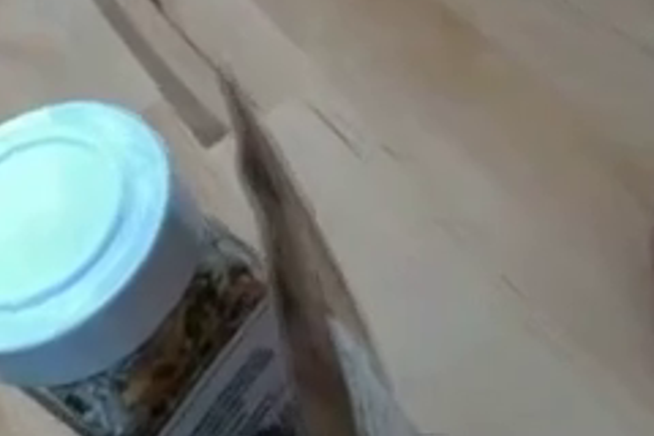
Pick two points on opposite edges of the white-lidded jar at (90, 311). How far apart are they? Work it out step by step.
Actual size ≈ 3.7 cm
Edge pixels: (5, 381), (207, 218)
Apparent size = √((207 − 5)² + (381 − 218)²) = 260 px
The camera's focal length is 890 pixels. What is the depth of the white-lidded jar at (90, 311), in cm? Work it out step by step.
Depth = focal length × actual size / apparent size = 890 × 3.7 / 260 = 12.7 cm
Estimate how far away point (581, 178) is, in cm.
23.1
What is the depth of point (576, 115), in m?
0.241
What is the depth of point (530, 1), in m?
0.265
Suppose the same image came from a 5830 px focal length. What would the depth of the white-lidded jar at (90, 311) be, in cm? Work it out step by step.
Depth = focal length × actual size / apparent size = 5830 × 3.7 / 260 = 83.0 cm
